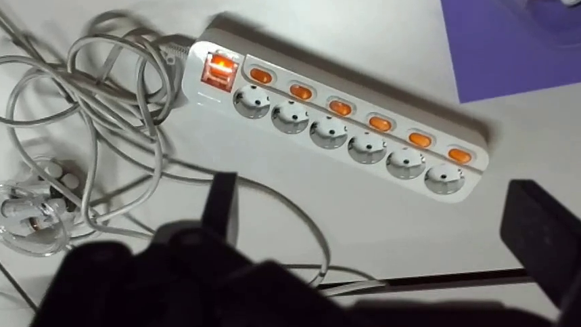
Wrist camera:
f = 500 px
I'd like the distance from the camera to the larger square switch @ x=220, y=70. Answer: 48 cm
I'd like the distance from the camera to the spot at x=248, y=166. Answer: 60 cm
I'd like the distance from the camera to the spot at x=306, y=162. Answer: 58 cm
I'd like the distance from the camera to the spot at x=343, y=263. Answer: 66 cm
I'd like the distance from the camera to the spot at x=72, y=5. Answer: 52 cm
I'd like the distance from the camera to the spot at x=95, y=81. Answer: 56 cm
